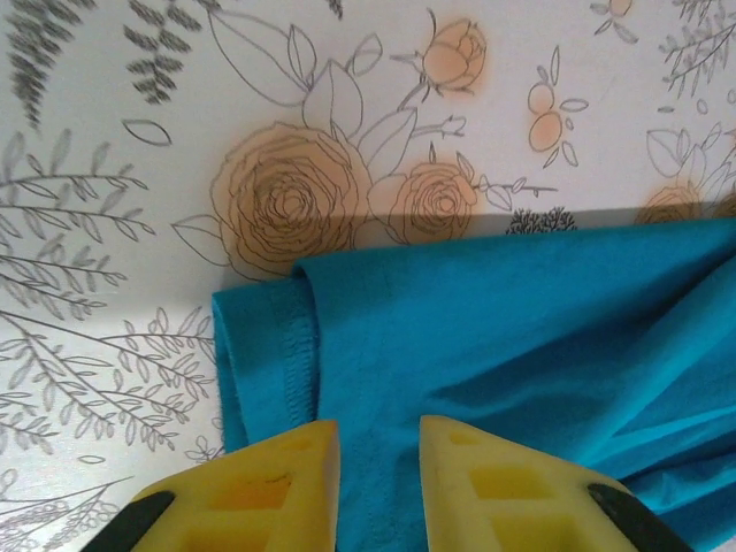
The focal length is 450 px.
Q1. Along the gripper's pointing direction, would the blue cloth at 583,345 lie beyond a 0.03 m advance? (Y/N)
A1. Y

Q2. How far must I translate sideways so my jaws align with the blue cloth at 583,345?
A2. 0.075 m to the right

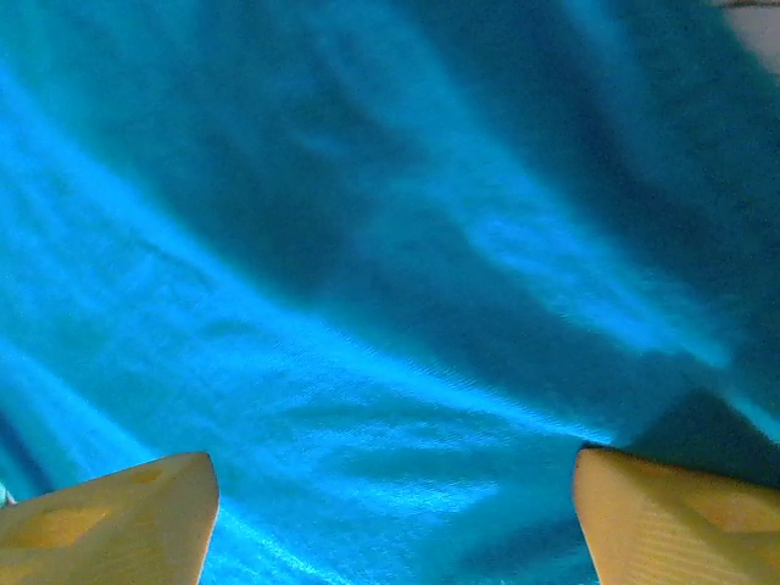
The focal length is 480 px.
Q3. Along the gripper's pointing direction, would the blue cloth at 378,252 lie beyond a 0.01 m advance? (Y/N)
A3. Y

Q4. How far must I translate sideways so my jaws align with the blue cloth at 378,252?
A4. 0.004 m to the left

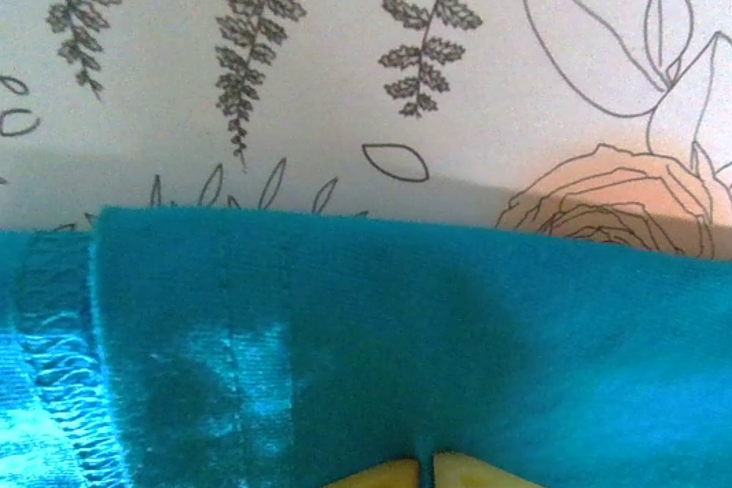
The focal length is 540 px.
Q5. How far must I translate sideways so my jaws align with the stitched hem at 54,319?
A5. 0.045 m to the left

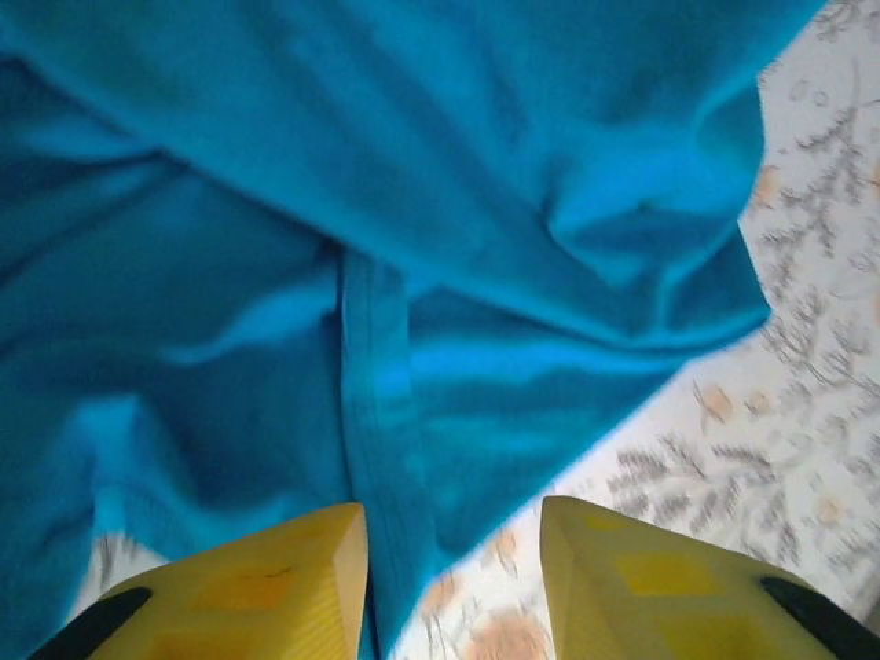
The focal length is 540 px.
Q6. How far must I translate sideways so my jaws align with the blue cloth at 374,253?
A6. 0.023 m to the left

